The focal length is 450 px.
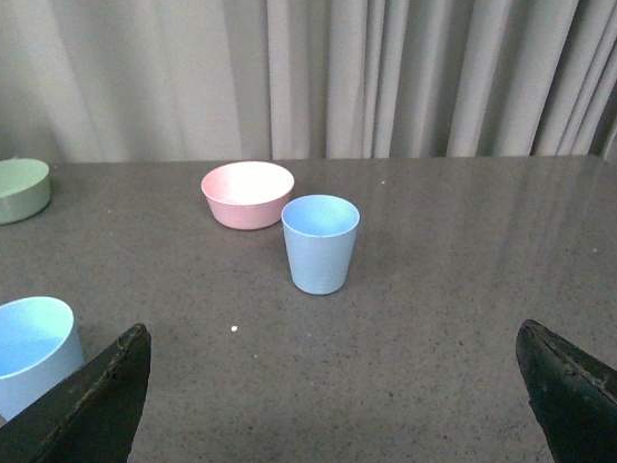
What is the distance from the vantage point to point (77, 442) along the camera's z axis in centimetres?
7.0

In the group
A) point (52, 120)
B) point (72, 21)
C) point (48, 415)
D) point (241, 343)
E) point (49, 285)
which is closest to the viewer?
point (48, 415)

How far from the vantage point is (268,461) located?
306mm

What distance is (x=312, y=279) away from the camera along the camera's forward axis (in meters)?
0.440

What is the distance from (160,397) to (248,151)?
461 millimetres

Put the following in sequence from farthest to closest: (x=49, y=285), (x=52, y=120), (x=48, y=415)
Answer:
1. (x=52, y=120)
2. (x=49, y=285)
3. (x=48, y=415)

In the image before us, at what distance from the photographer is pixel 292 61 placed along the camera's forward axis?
0.633 meters

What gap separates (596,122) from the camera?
710 millimetres

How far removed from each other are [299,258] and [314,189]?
9.00 inches

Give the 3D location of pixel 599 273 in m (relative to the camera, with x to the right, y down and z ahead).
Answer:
(0.317, 0.046, 0.489)

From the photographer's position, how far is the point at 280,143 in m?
0.719

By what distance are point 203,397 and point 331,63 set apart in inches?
19.61

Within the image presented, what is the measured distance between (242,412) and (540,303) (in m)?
0.311

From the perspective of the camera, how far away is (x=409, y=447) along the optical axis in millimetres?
316

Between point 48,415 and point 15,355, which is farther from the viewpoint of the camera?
point 15,355

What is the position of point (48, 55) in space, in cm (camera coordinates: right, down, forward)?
(-37.0, -25.1, 61.6)

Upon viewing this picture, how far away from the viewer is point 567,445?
85mm

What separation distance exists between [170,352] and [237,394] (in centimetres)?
7.7

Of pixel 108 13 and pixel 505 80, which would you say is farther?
pixel 505 80

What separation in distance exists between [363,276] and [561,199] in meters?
0.345

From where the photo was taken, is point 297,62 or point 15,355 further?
point 297,62

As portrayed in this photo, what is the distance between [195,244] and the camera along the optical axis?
1.721 feet

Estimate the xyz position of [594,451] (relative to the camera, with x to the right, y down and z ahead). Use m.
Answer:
(0.050, 0.039, 0.079)
